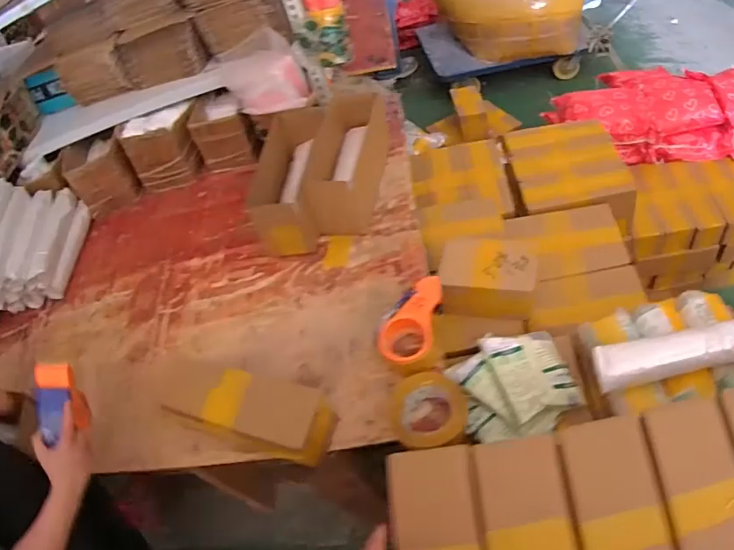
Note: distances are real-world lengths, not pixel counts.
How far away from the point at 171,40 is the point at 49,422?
96.4cm

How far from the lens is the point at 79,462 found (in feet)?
2.241

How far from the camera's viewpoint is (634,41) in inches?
114.59

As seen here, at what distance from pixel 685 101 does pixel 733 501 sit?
1.444 m

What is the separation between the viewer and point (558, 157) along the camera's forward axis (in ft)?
4.385

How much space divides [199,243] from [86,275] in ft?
1.116

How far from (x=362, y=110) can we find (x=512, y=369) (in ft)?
2.065

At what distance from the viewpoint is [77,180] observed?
4.309ft

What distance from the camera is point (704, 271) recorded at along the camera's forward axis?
151.2 centimetres

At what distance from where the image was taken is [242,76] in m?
1.144

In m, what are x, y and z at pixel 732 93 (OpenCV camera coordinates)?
(1.209, -0.622, 1.447)

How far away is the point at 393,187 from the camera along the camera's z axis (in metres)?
1.168

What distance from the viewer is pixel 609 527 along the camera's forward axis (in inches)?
20.22

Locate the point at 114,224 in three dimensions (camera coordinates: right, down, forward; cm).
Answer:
(-69.1, -12.4, 134.6)

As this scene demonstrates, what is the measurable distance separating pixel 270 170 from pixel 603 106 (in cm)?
107.7

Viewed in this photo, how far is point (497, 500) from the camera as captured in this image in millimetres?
573

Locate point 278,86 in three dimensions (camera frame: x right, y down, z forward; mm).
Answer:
(-207, -406, 1133)

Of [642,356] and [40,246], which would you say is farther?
[40,246]

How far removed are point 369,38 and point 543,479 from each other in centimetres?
148.7
